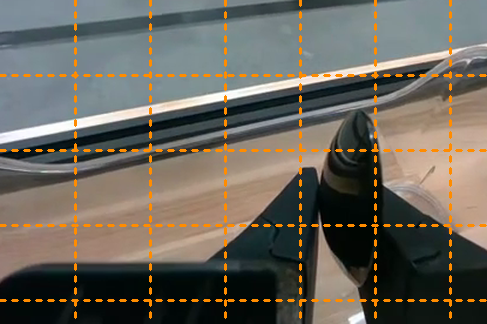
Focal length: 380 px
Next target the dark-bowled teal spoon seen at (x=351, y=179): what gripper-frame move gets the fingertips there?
Right 0.2 cm, up 1.4 cm, back 2.3 cm
